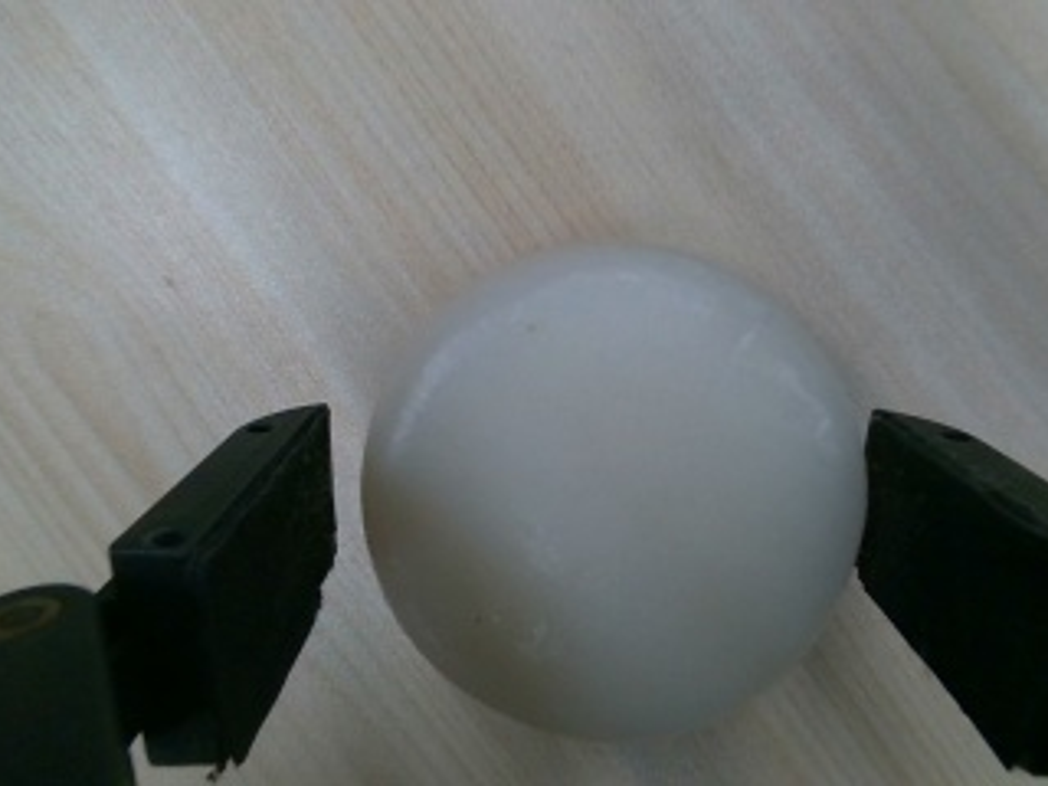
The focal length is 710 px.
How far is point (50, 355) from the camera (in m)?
0.122
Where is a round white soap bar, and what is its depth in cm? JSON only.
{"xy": [614, 492], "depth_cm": 7.4}
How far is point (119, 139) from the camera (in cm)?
11.7
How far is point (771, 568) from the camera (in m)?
0.075
